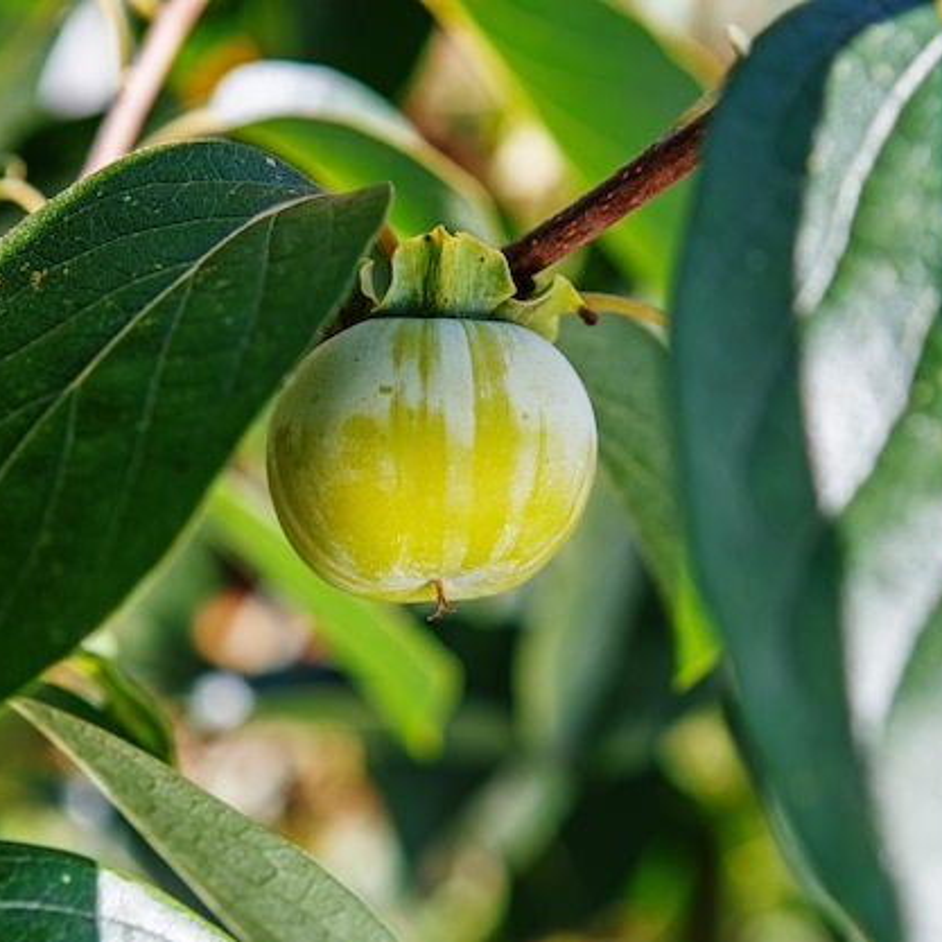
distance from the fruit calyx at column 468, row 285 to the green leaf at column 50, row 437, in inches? 3.2 in
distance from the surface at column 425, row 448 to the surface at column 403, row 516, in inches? 0.4 in
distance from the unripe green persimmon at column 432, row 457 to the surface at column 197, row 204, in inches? 1.9 in
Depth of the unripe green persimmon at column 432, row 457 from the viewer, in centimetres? 40.6 cm
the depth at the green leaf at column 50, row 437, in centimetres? 37.3 cm
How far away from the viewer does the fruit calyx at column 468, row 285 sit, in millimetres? 426 mm
